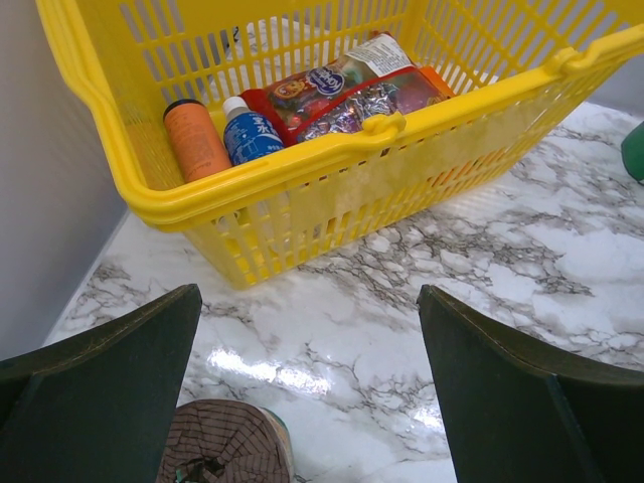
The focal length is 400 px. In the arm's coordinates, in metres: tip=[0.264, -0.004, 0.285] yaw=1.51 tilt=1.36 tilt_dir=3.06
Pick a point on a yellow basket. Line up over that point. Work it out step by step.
Yellow basket: pixel (131, 55)
Spot straight below the gripper: (294, 392)
Gap right in the picture ≈ -0.183 m
Gap up in the picture ≈ 0.312 m
Picture right, in the arm's axes = (cos(yaw), sin(yaw)) = (cos(1.51), sin(1.51)) = (0.061, 0.998)
Picture up, in the arm's axes = (-sin(yaw), cos(yaw)) = (-0.998, 0.061)
Move = gap right · picture right + gap up · picture up = -0.183 · (0.061, 0.998) + 0.312 · (-0.998, 0.061) = (-0.323, -0.164) m
Target = tip + move = (0.264, -0.004) + (-0.323, -0.164) = (-0.059, -0.168) m
Distance to move = √((-0.323)² + (-0.164)²) = 0.362 m
Lined up before moving (within 0.02 m)? 0.362 ≥ 0.02, so no
